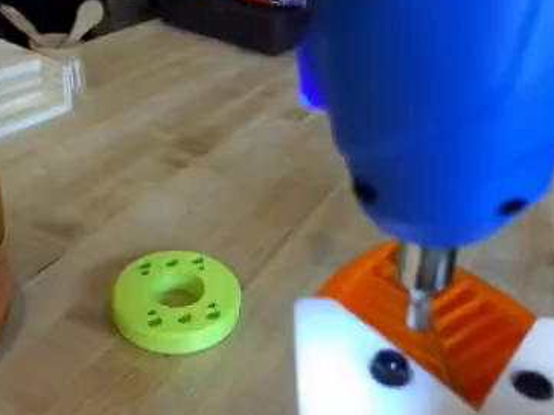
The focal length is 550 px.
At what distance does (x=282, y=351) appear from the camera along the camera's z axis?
370 mm

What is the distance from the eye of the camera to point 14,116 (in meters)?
0.59

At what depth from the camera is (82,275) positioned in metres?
0.41

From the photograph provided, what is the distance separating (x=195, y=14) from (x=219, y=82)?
21.5cm

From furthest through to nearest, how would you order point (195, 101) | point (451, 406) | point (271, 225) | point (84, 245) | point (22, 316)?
1. point (195, 101)
2. point (271, 225)
3. point (84, 245)
4. point (22, 316)
5. point (451, 406)

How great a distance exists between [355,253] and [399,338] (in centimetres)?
34.4

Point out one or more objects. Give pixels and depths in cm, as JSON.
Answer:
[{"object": "lime-green disc", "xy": [177, 300], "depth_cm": 38.8}]

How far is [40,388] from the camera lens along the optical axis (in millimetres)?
323

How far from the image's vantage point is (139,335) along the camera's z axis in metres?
0.35

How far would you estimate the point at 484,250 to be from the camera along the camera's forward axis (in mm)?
499

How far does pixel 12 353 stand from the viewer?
1.123 ft

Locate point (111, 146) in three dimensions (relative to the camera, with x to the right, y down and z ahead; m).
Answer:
(-0.172, -0.063, 0.579)

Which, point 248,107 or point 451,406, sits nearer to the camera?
point 451,406

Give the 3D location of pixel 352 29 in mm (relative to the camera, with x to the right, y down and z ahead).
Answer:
(11, -26, 82)

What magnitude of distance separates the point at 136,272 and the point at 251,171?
0.695 ft

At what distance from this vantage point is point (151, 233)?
1.514ft

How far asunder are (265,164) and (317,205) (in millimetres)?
86

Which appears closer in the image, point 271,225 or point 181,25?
point 271,225
